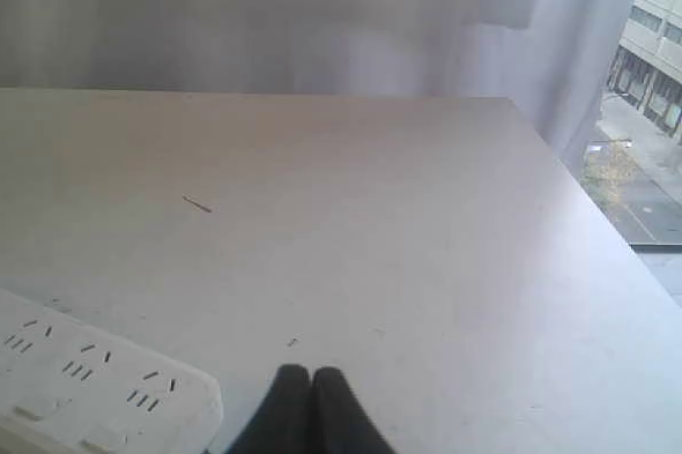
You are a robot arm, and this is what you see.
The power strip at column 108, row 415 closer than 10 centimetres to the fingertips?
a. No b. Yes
a.
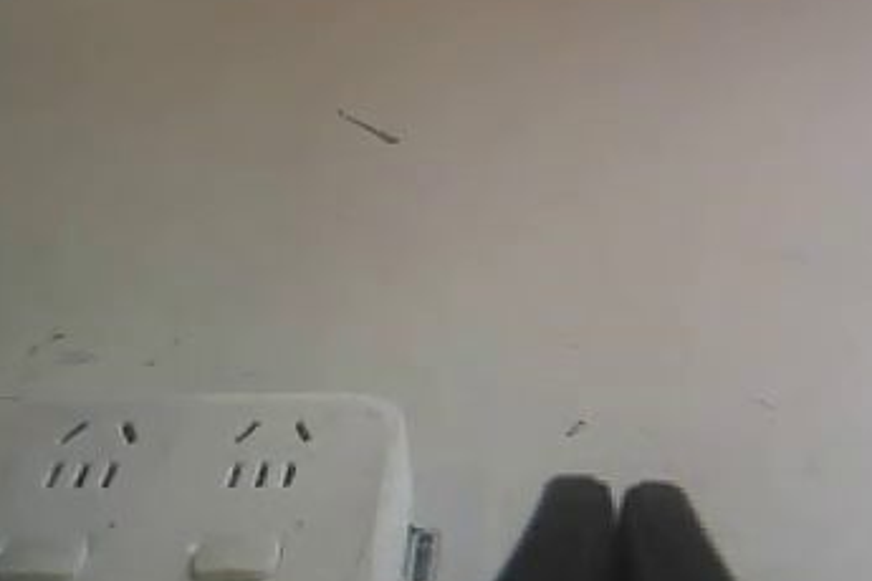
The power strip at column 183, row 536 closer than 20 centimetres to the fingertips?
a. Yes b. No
a.
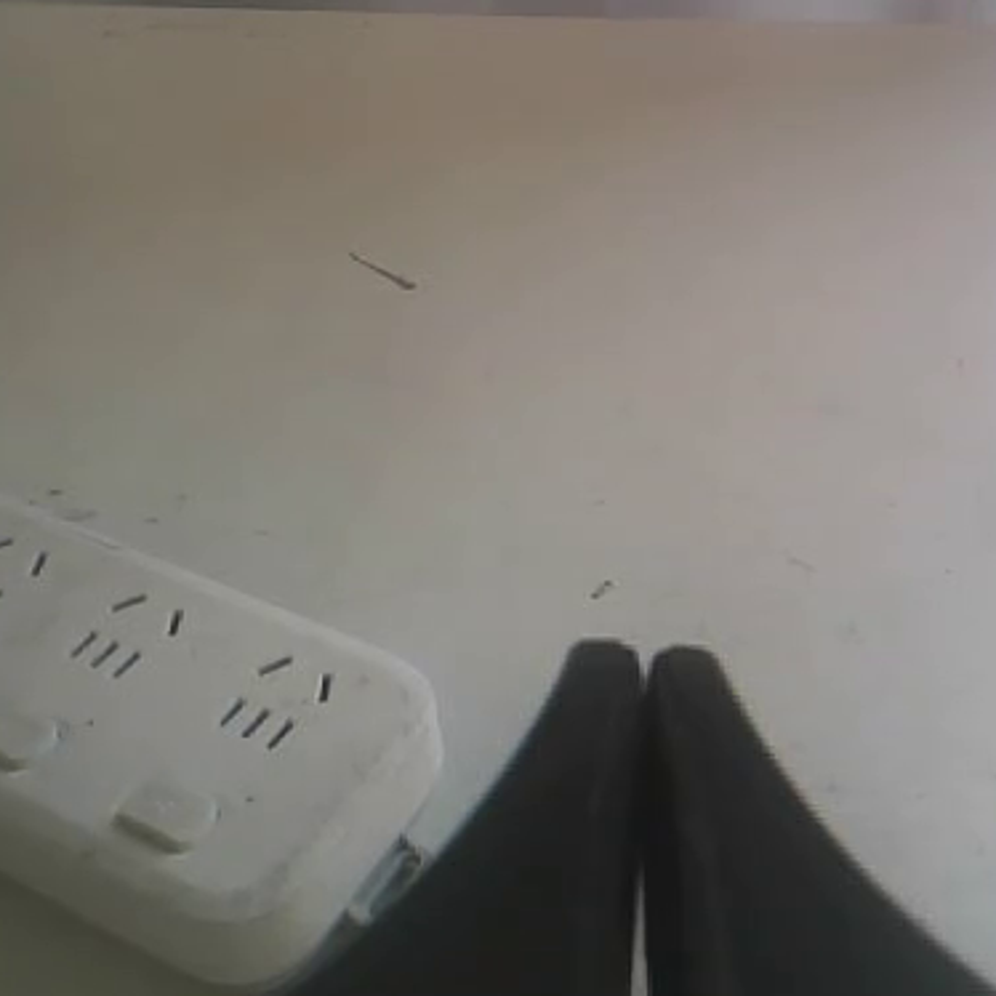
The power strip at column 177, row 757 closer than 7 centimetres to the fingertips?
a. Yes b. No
b.
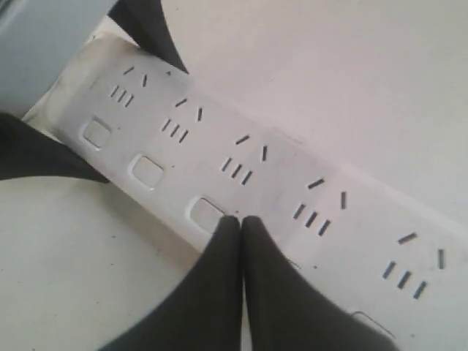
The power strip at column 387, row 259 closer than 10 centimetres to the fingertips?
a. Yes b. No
a.
